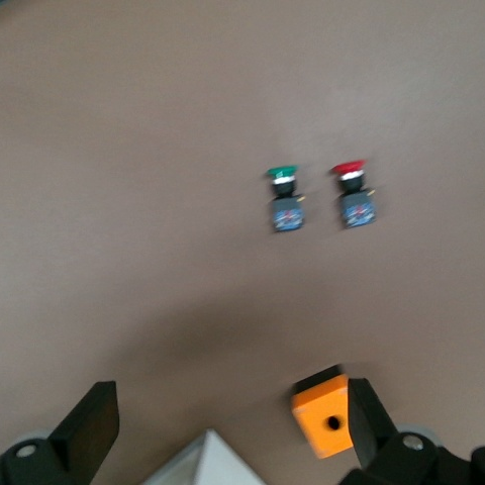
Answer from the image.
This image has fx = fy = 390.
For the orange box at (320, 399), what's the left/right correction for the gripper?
Right: 9.0 cm.
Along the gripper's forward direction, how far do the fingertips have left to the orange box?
About 29.9 cm.
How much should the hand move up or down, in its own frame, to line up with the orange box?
Down: 16.8 cm.
